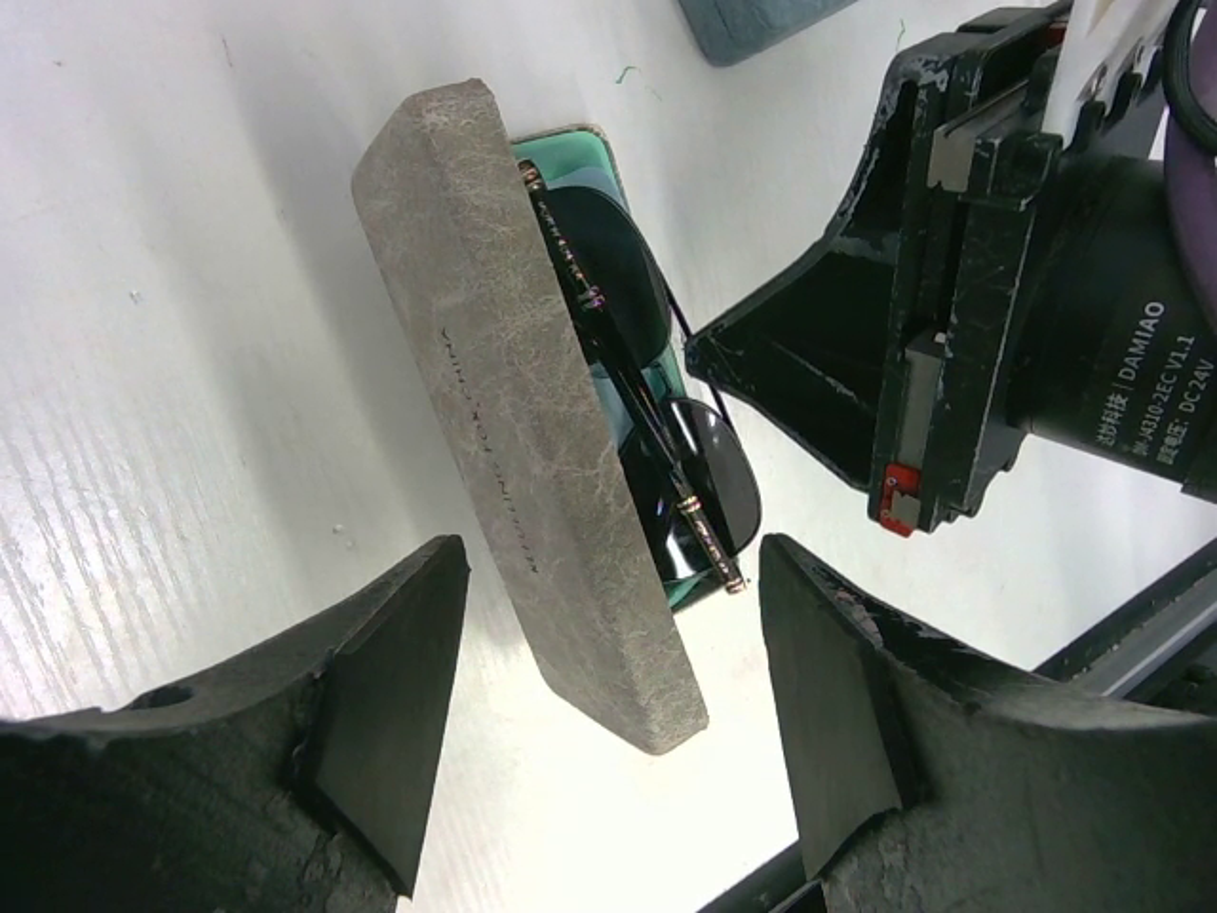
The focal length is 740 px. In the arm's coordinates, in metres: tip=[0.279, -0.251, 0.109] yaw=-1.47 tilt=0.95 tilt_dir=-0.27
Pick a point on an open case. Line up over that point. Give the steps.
Open case: at (516, 438)
Where the gripper would land: (567, 539)
Gap right in the image ≈ -0.010 m
Gap up in the image ≈ 0.023 m
Image right, in the arm's axes = (cos(yaw), sin(yaw)) = (cos(-1.47), sin(-1.47)) = (0.101, -0.995)
Image up, in the arm's axes = (-sin(yaw), cos(yaw)) = (0.995, 0.101)
Move = gap right * image right + gap up * image up = -0.010 * (0.101, -0.995) + 0.023 * (0.995, 0.101) = (0.022, 0.012) m
Target = tip + move = (0.279, -0.251) + (0.022, 0.012) = (0.301, -0.239) m
Length of the move = sqrt(0.022^2 + 0.012^2) = 0.025 m
Lined up before moving (within 0.02 m)? 0.025 >= 0.02, so no
